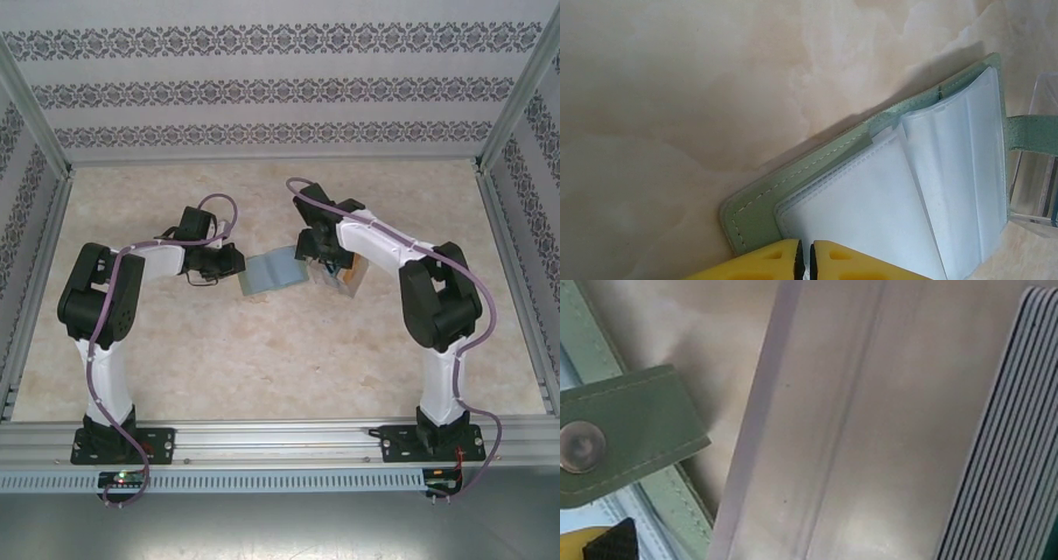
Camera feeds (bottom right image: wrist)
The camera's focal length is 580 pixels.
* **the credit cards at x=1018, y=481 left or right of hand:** right
